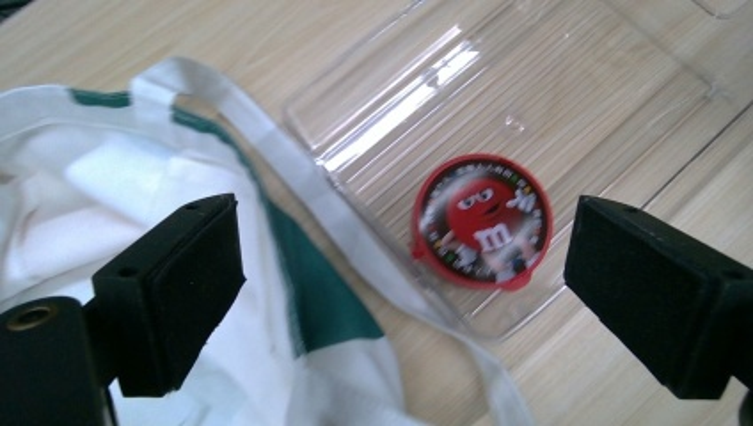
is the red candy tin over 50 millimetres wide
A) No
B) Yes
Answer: B)
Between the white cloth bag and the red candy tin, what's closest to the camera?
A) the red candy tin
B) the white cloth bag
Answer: A)
